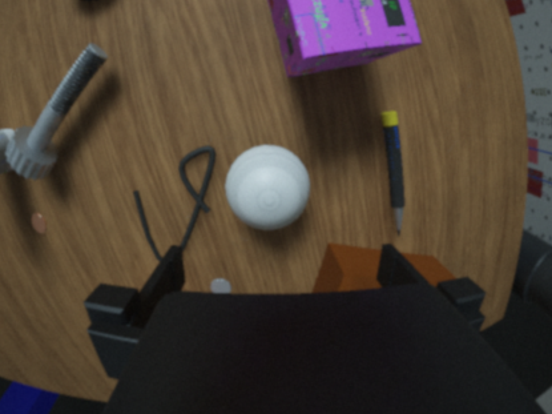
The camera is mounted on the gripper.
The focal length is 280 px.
**Question:** teleop check: sideways distance from claw to the bolt at (x=33, y=148)?
[A] right 19.6cm
[B] left 19.6cm
**Answer:** [B] left 19.6cm

**Question:** how far do I still have to push forward to be even with the coin at (x=39, y=222)
[A] 6.7cm
[B] 9.8cm
[C] 14.3cm
**Answer:** [B] 9.8cm

**Question:** Give me the fingertip distance to the box at (x=337, y=1).
[A] 12.8cm
[B] 9.0cm
[C] 18.1cm
**Answer:** [A] 12.8cm

**Question:** What translation, sideways and vertical only, points the jaws at the marker at (x=394, y=165)?
[A] left 9.4cm and up 3.2cm
[B] right 9.4cm and up 3.2cm
[C] right 9.4cm and down 3.2cm
[D] left 9.4cm and down 3.2cm
**Answer:** [B] right 9.4cm and up 3.2cm

**Question:** Is the ball at (x=268, y=187) on the gripper's line, within 4cm?
[A] No
[B] Yes
**Answer:** [B] Yes

**Question:** Report the horizontal and vertical correction that brings the gripper in line with the coin at (x=221, y=286).
[A] right 4.7cm and up 8.0cm
[B] left 4.7cm and down 8.0cm
[C] left 4.7cm and up 8.0cm
[D] right 4.7cm and down 8.0cm
**Answer:** [B] left 4.7cm and down 8.0cm

